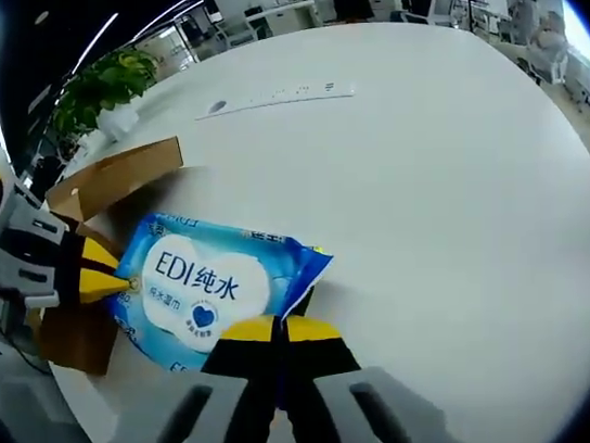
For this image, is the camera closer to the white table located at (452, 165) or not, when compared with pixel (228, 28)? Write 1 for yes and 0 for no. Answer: 1
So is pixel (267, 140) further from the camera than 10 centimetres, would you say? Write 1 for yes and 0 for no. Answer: 1
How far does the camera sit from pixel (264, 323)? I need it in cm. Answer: 9.7 centimetres
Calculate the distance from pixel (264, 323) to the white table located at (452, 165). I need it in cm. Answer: 20.5 centimetres
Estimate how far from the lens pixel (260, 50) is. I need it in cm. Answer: 57.6 centimetres
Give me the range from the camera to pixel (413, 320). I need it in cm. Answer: 12.3 centimetres
